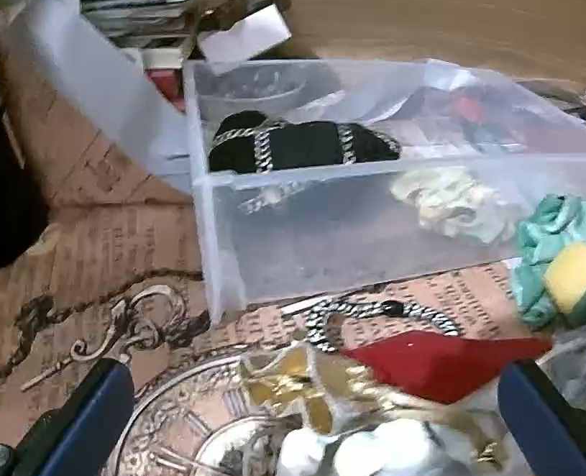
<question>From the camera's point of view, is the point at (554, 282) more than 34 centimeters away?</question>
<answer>No.</answer>
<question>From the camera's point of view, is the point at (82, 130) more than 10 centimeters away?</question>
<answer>Yes.</answer>
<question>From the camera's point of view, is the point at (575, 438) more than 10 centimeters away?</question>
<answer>No.</answer>
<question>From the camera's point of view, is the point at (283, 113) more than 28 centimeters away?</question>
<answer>Yes.</answer>
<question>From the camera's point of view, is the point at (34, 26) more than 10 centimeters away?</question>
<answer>Yes.</answer>
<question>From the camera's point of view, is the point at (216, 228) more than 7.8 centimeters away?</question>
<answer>Yes.</answer>
